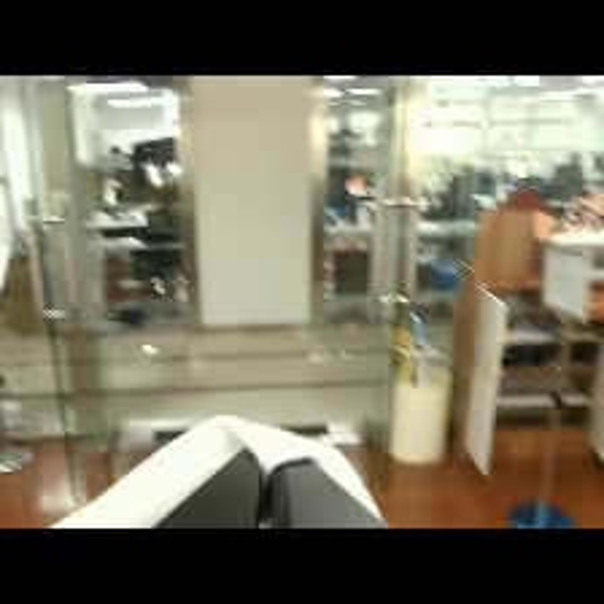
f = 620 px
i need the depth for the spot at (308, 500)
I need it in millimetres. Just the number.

146

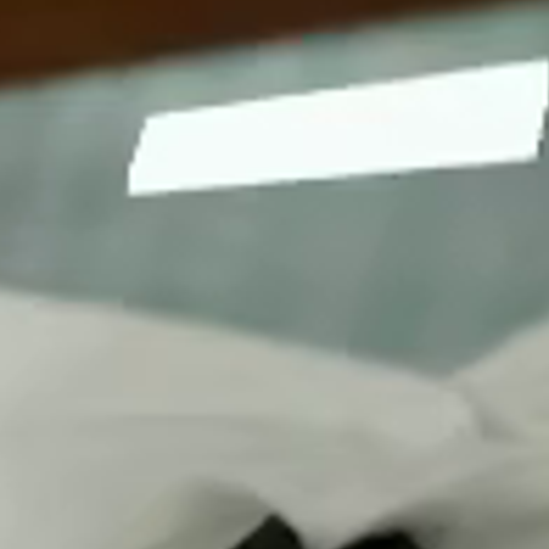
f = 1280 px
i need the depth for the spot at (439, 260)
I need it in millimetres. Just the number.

606

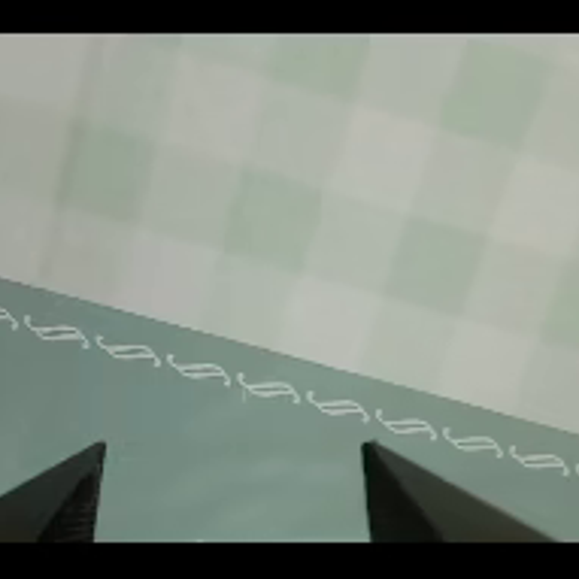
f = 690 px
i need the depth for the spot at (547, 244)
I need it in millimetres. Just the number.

339

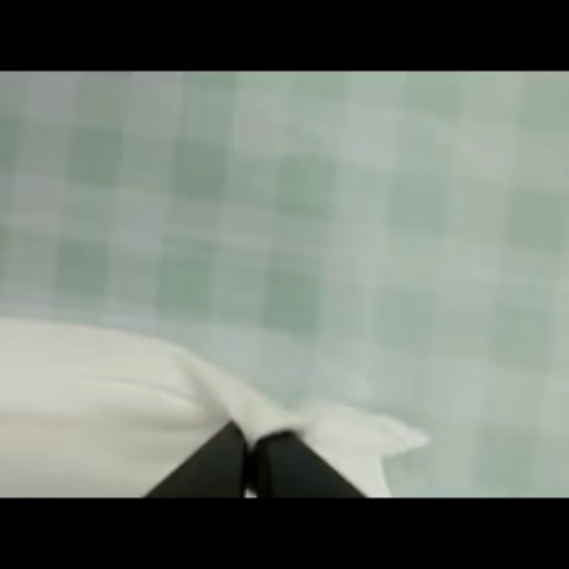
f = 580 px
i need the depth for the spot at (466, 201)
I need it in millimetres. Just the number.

411

